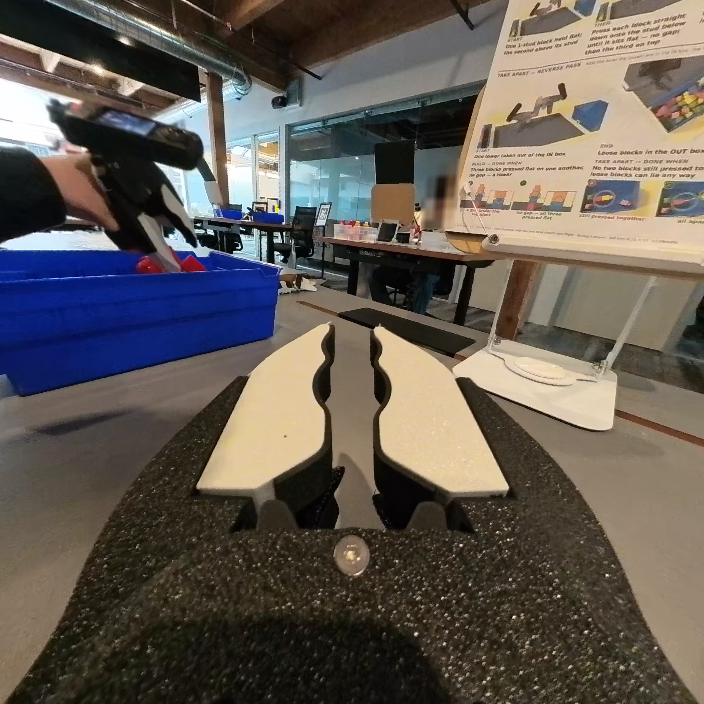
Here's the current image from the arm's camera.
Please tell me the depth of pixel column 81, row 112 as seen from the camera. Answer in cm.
roughly 27.5 cm

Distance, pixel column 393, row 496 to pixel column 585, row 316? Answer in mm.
roughly 3956 mm

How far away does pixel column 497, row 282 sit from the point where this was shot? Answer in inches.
roughly 142.2 in

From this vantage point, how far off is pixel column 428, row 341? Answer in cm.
roughly 49.4 cm

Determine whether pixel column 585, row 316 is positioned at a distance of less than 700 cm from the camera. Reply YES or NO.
YES

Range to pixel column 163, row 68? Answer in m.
roughly 4.026 m

